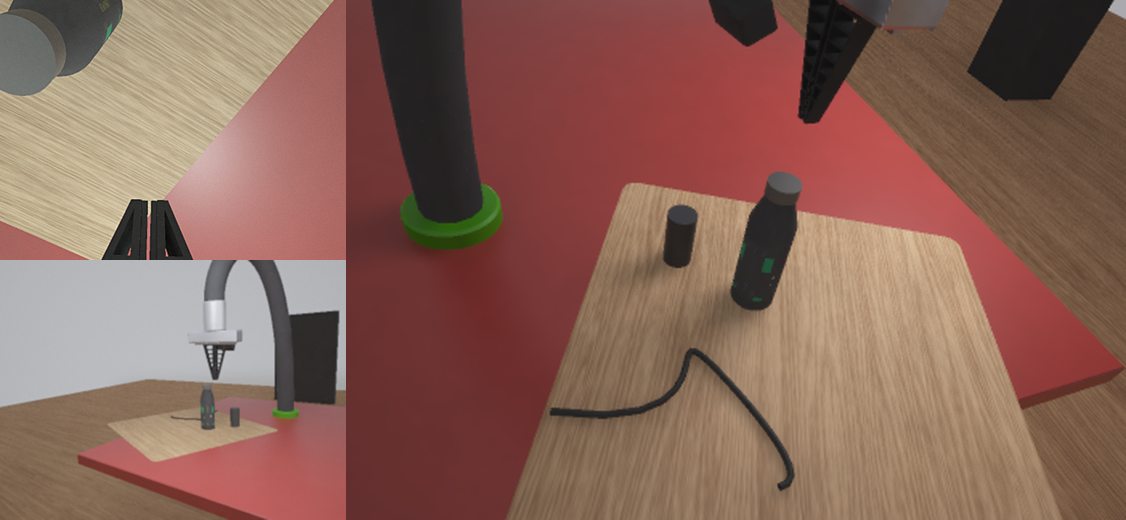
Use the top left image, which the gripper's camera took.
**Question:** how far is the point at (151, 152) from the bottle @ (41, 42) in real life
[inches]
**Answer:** Best guess: 8.0 in.

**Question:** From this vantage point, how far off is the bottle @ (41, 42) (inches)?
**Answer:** It's roughly 4.1 in from the lens.

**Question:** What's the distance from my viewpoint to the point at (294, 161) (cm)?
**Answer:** Estimated at 30.6 cm.

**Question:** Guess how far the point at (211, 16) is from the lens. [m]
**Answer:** I'd estimate 0.236 m.

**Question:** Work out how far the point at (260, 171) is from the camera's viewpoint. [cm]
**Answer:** 31.1 cm or so.

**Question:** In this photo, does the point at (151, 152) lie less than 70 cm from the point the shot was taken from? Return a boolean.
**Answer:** True

